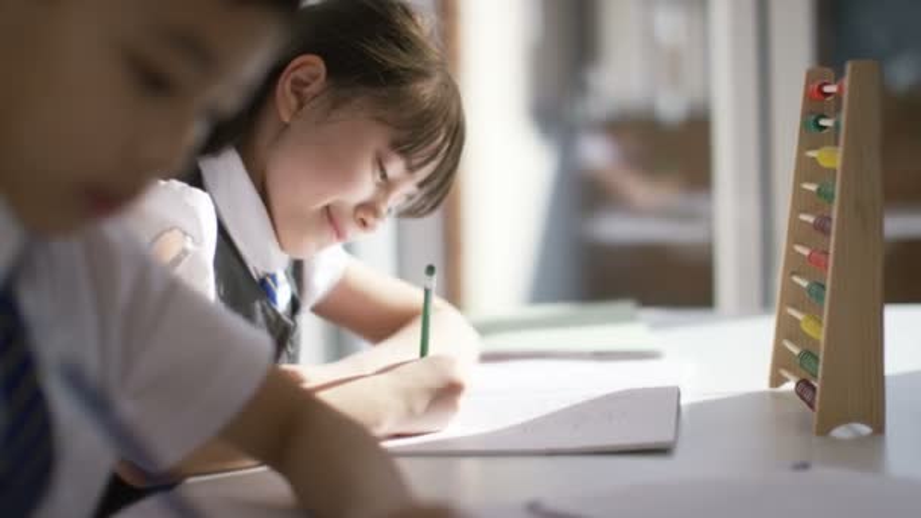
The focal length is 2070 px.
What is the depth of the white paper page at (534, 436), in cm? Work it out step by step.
Endpoints: (387, 441), (678, 426)
Actual span ≈ 20.3 cm
Span in the image = sqrt((678 - 387)^2 + (441 - 426)^2) = 291 px
Distance from the camera = focal length * actual span / span in the image = 2070 * 20.3 / 291 = 144.4 cm
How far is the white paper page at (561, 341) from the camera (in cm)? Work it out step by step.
Endpoints: (483, 342), (657, 341)
Actual span ≈ 16.1 cm
Span in the image = sqrt((657 - 483)^2 + (342 - 341)^2) = 174 px
Distance from the camera = focal length * actual span / span in the image = 2070 * 16.1 / 174 = 191.5 cm
